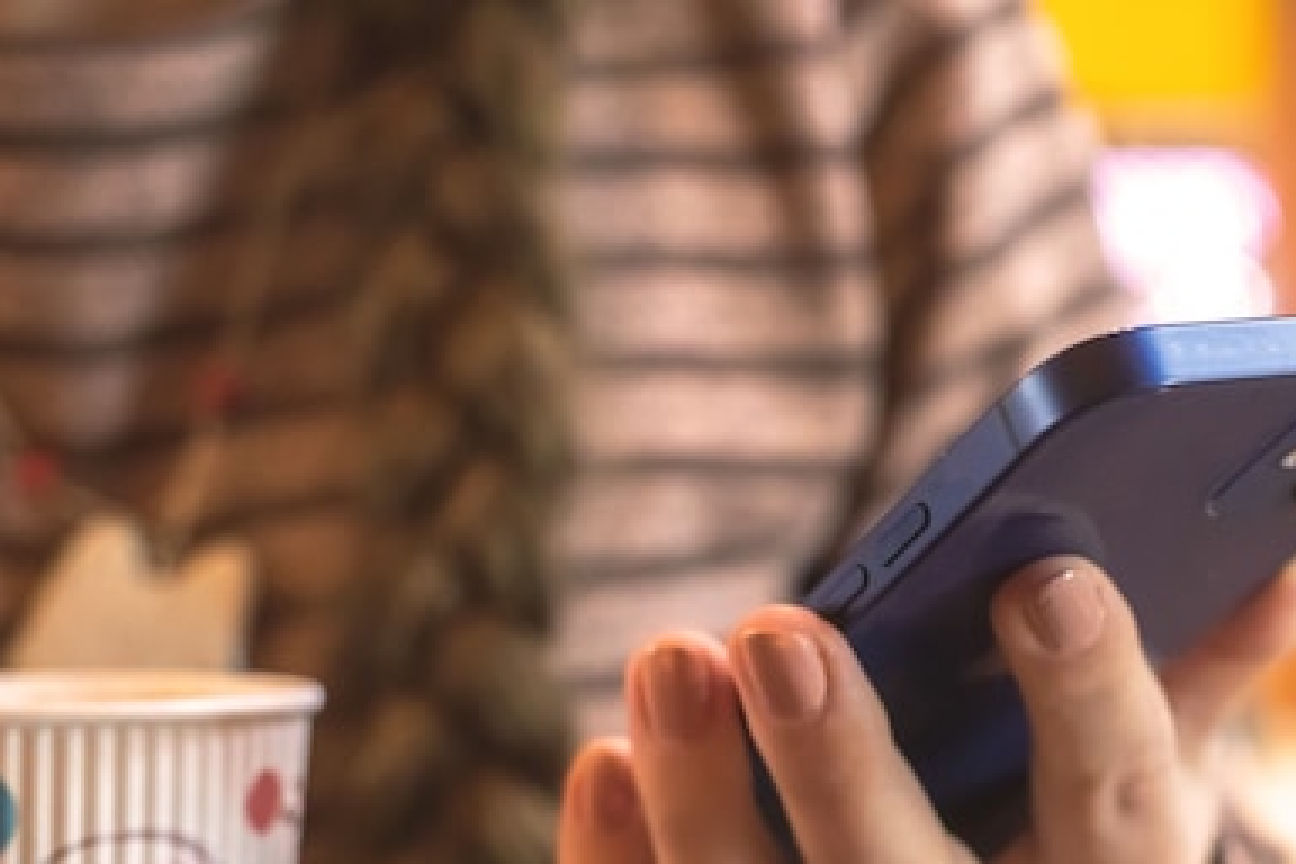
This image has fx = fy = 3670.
The pendant at (136, 605) and the blue smartphone at (1132, 504) sit about 29 cm from each other.
Ranking the blue smartphone at (1132, 504) and the pendant at (136, 605) by depth, the farther comes out as the pendant.
The point at (467, 170) lies at a distance from the point at (318, 271) of about 6 cm.
The 3D distance between the point at (207, 21) and the point at (194, 177) comes to 3 cm.
